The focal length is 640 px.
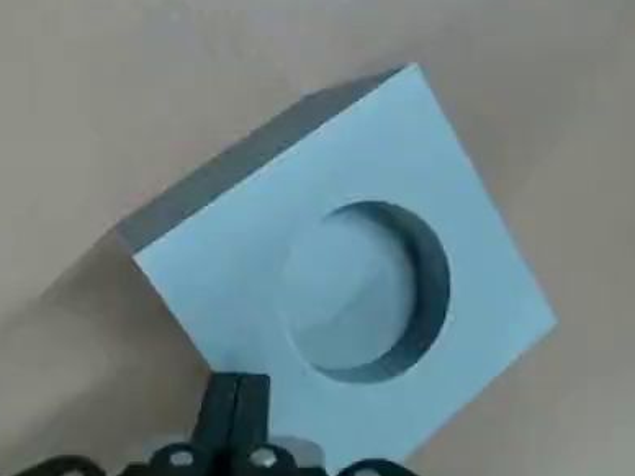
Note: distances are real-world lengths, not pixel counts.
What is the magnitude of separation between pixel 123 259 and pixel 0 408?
0.219 feet

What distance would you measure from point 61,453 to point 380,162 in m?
0.158

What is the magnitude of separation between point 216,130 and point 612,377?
0.221 meters

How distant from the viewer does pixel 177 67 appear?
22.6 cm

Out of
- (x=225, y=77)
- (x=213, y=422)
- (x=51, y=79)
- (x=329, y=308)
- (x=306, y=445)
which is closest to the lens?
(x=213, y=422)

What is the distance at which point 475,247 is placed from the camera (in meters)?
0.185

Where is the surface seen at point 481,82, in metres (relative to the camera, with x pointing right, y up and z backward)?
(0.069, 0.066, -0.270)

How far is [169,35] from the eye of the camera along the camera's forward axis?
0.224 metres

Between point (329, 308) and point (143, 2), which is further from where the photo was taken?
point (143, 2)

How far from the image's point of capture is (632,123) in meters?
0.300

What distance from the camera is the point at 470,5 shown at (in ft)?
0.867

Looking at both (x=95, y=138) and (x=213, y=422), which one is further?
(x=95, y=138)

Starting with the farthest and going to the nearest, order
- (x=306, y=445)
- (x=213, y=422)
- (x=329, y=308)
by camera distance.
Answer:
(x=329, y=308) > (x=306, y=445) > (x=213, y=422)

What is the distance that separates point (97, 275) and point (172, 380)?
0.161ft

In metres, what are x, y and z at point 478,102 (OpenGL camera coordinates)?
(0.068, 0.058, -0.271)

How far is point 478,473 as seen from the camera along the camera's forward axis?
29.2cm

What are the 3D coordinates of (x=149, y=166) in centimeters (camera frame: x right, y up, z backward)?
(-6.1, 2.6, -22.7)

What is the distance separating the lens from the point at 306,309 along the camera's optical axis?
0.596 feet

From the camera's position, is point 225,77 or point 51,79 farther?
point 225,77

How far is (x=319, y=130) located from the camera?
6.55 inches

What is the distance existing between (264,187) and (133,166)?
0.083 m

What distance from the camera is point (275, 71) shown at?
0.784 feet

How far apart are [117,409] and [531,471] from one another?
189mm
